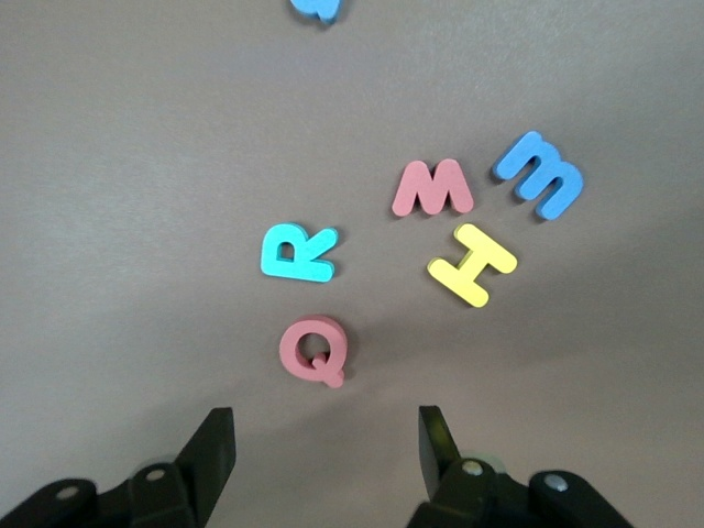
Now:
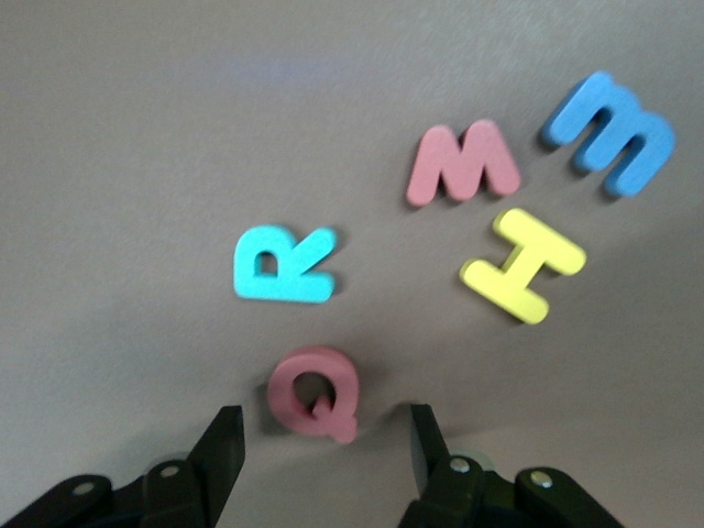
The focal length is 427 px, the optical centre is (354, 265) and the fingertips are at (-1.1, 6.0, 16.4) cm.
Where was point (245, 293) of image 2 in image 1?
[269, 271]
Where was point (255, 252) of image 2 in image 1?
[278, 242]
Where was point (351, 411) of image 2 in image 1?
[340, 365]
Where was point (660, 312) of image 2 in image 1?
[571, 305]
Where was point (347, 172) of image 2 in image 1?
[349, 187]
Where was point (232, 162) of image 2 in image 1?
[264, 174]
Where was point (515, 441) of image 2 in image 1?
[462, 395]
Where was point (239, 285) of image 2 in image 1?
[264, 266]
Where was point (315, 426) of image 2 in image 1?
[313, 374]
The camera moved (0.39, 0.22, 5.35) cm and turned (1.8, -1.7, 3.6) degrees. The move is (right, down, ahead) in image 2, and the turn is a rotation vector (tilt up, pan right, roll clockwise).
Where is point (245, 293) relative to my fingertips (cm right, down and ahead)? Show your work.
In image 1: (269, 271)
Lens distortion: small
Corrected for the turn = (269, 271) rotated by (-1.8, 1.7, -3.6) degrees = (283, 289)
Disparity in x = 283 - 245 = 38 px
Pixels from centre = 283 - 354 = -71 px
Depth = (focal length * move right - pixels from centre * move ahead) / disparity = (427 * 0.39 - (-71) * 5.35) / 38 = (166.53 - (-379.85)) / 38 = 546.38 / 38 = 14.4 cm
Right of the camera = (x - centre x) * depth / focal length = (245 - 354) * 14.4 / 427 = -3.7 cm
Down from the camera = (y - centre y) * depth / focal length = (293 - 265) * 14.4 / 427 = 0.9 cm
Offset = (right, down, depth) - fingertips = (-3.7, 0.9, 14.4) - (-1.1, 6.0, 16.4) = (-2.6, -5.1, -2.0) cm
Would the fingertips close on that exact spot? no
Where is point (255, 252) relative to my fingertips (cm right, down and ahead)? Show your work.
In image 1: (278, 242)
Lens distortion: small
Corrected for the turn = (278, 242) rotated by (-1.8, 1.7, -3.6) degrees = (290, 260)
Disparity in x = 290 - 255 = 35 px
Pixels from centre = 290 - 354 = -64 px
Depth = (focal length * move right - pixels from centre * move ahead) / disparity = (427 * 0.39 - (-64) * 5.35) / 35 = (166.53 - (-342.4)) / 35 = 508.93 / 35 = 14.5 cm
Right of the camera = (x - centre x) * depth / focal length = (255 - 354) * 14.5 / 427 = -3.4 cm
Down from the camera = (y - centre y) * depth / focal length = (252 - 265) * 14.5 / 427 = -0.4 cm
Offset = (right, down, depth) - fingertips = (-3.4, -0.4, 14.5) - (-1.1, 6.0, 16.4) = (-2.3, -6.4, -1.9) cm
Would the fingertips close on that exact spot? no
